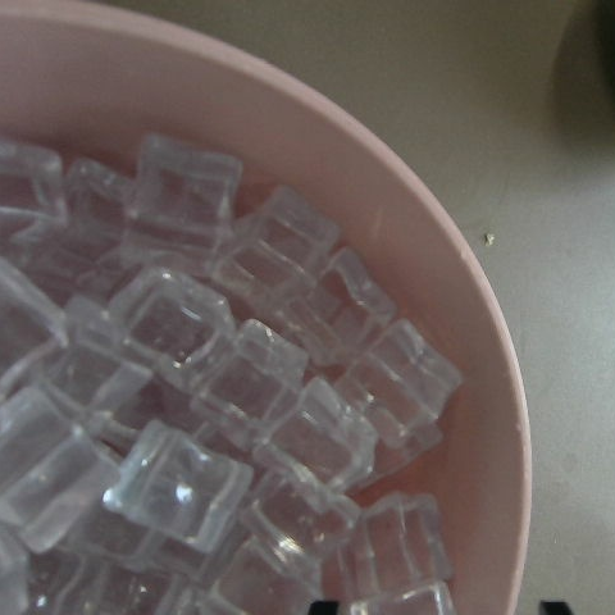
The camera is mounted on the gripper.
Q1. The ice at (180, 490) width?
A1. 2.1 centimetres

